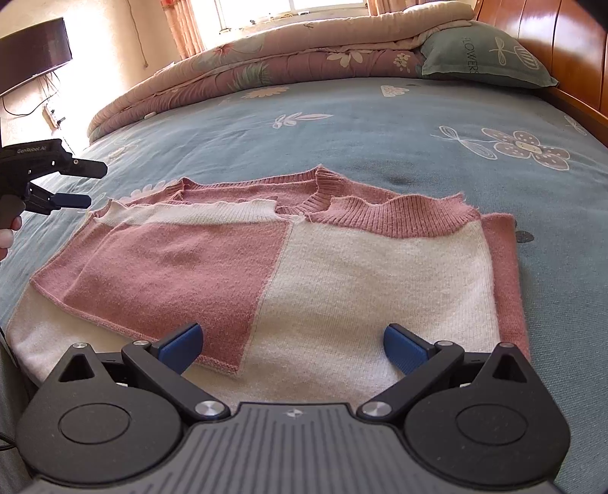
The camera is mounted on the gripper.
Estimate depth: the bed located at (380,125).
0.397 meters

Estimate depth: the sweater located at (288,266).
0.181 meters

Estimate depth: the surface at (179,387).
0.064 meters

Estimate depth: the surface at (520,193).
0.219 meters

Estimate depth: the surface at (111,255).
0.233 meters

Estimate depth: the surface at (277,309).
0.159 meters

